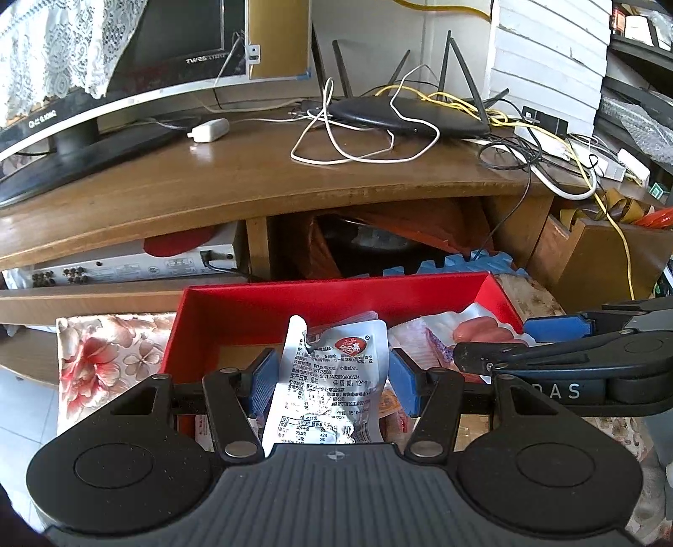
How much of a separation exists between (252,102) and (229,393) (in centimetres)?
63.9

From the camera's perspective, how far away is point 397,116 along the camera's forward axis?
377 mm

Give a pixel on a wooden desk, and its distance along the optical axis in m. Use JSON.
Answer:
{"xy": [253, 185], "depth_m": 0.266}

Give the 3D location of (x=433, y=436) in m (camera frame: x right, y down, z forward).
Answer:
(0.022, 0.035, 0.064)

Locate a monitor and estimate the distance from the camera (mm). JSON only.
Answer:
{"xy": [126, 76], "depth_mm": 302}

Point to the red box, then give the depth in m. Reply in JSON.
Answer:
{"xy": [328, 297], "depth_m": 0.270}

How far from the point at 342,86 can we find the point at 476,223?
332 mm

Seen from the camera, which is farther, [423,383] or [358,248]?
[358,248]

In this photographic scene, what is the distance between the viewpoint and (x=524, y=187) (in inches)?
12.14

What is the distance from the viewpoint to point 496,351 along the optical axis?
144mm

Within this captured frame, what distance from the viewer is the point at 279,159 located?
1.037 ft

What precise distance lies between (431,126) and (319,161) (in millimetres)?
140

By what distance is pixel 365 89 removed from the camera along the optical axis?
553mm

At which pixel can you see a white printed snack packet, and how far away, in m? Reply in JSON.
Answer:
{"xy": [337, 391], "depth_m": 0.137}

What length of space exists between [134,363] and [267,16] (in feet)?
1.48

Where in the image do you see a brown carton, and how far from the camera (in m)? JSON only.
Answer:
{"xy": [597, 257], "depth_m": 0.345}

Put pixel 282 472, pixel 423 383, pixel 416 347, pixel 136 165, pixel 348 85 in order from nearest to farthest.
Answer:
pixel 282 472 < pixel 423 383 < pixel 416 347 < pixel 136 165 < pixel 348 85

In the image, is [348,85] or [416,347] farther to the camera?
[348,85]

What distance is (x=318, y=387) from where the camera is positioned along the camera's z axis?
5.42 inches

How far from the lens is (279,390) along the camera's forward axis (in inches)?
5.40

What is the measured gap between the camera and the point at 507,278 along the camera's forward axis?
353mm

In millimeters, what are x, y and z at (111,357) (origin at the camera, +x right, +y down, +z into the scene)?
(-235, 78, 262)

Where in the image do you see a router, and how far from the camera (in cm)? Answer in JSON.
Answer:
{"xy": [406, 110], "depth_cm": 39.4}
